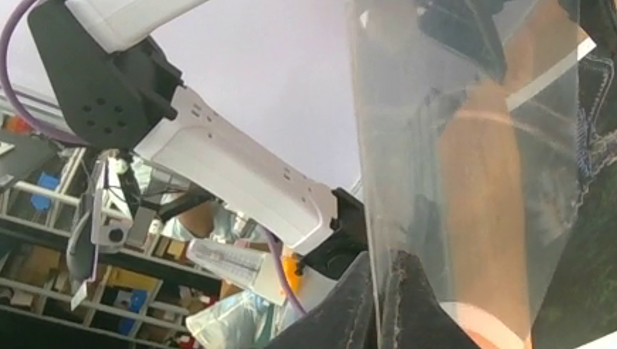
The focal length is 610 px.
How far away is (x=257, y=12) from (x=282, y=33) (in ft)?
0.143

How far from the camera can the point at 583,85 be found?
524 millimetres

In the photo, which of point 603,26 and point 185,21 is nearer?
point 603,26

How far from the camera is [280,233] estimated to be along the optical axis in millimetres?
614

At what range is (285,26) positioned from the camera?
838 mm

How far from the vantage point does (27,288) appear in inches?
193.70

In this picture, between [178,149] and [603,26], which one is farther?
[178,149]

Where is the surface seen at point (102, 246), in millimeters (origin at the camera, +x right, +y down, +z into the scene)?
(-294, 105, 941)

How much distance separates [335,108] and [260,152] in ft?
1.153

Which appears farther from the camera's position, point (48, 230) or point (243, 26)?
point (48, 230)

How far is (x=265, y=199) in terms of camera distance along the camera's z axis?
593 millimetres

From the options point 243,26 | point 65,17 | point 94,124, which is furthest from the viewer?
point 243,26

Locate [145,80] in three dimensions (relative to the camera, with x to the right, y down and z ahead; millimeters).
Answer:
(-131, -77, 529)

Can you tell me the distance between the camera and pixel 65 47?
1.602ft

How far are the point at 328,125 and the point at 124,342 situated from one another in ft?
15.281

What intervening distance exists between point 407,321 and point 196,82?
2.795 feet

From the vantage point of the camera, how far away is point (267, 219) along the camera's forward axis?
1.986 ft

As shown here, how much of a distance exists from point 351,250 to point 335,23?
34.5 centimetres

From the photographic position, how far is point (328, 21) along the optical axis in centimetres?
82.6

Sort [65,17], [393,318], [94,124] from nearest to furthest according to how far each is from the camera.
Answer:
[393,318] → [65,17] → [94,124]

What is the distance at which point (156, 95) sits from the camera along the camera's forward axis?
53.5 cm

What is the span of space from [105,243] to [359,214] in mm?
464

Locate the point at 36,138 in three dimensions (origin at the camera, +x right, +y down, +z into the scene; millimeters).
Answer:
(-411, -54, 1008)
